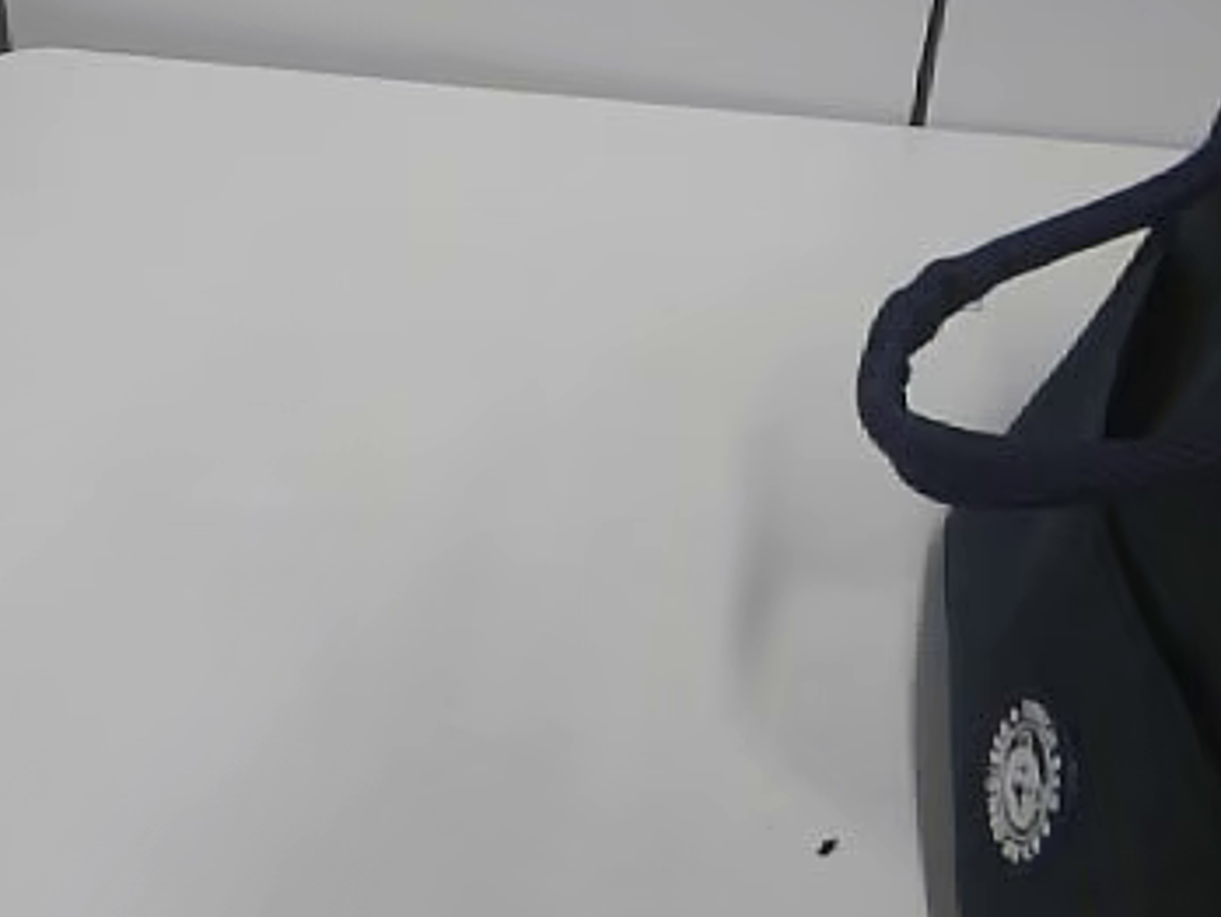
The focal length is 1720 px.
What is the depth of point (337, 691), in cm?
51.6
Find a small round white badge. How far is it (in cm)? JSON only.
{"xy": [1026, 747], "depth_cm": 40.6}
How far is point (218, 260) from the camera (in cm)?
68.7
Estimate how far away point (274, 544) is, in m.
0.56
